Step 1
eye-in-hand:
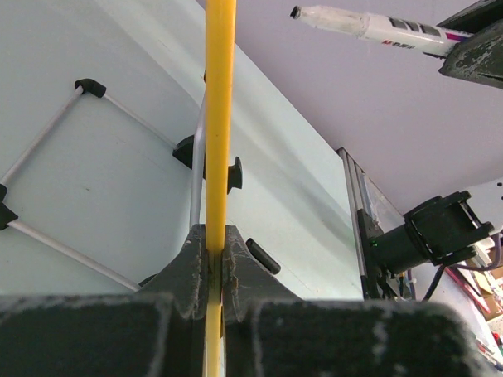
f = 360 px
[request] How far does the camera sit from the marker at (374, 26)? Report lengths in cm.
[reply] About 14.9 cm.
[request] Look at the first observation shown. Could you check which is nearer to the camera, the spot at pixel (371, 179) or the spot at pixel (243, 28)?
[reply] The spot at pixel (243, 28).
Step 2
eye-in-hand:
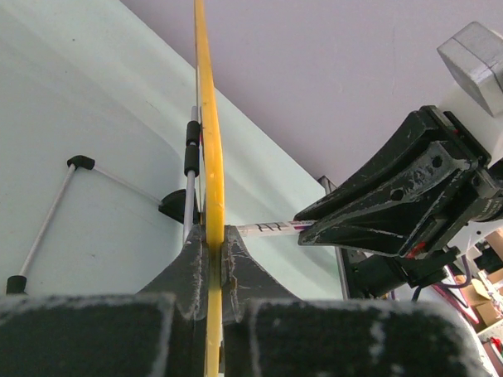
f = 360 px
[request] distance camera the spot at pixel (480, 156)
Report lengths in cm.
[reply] About 23.4 cm.
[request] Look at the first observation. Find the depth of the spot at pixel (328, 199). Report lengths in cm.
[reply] About 57.8 cm.
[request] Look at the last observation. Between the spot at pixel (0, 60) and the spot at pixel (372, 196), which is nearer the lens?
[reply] The spot at pixel (372, 196).
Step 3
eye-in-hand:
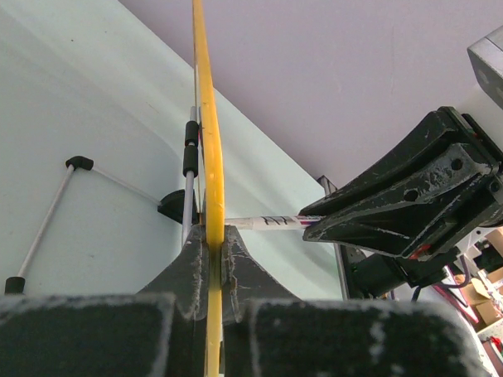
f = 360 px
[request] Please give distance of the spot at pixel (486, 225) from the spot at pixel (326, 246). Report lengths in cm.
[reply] About 37.3 cm.
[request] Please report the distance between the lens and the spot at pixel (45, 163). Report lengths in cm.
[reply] About 29.5 cm.
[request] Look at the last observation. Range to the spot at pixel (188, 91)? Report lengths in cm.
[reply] About 62.0 cm.
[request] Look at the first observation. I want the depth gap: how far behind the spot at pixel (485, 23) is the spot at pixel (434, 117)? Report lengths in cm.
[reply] About 59.1 cm.
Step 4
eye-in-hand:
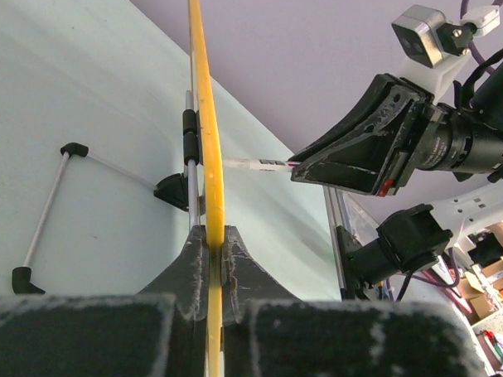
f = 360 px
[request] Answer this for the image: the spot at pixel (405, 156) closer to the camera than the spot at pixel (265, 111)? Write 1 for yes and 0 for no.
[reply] 1
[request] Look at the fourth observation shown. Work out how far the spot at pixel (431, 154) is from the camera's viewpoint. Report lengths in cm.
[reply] About 34.0 cm.
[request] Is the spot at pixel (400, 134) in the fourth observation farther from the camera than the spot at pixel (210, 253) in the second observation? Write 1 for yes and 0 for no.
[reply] 1
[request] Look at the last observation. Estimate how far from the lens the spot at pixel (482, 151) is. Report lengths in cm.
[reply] About 34.8 cm.
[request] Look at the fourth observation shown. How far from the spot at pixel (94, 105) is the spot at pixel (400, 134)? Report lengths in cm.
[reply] About 31.4 cm.
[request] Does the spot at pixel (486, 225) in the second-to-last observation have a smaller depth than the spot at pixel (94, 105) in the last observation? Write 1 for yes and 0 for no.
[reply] 1
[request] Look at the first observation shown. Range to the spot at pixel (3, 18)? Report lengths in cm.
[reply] About 25.7 cm.
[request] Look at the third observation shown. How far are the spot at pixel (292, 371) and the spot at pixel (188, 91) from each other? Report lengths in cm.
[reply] About 62.8 cm.
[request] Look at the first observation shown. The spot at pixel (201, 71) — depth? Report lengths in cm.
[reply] About 48.5 cm.
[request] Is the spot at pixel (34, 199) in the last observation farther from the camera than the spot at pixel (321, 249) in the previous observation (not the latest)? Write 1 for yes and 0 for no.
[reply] 0
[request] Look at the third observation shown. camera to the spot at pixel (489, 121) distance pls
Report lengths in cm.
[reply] About 24.4 cm.
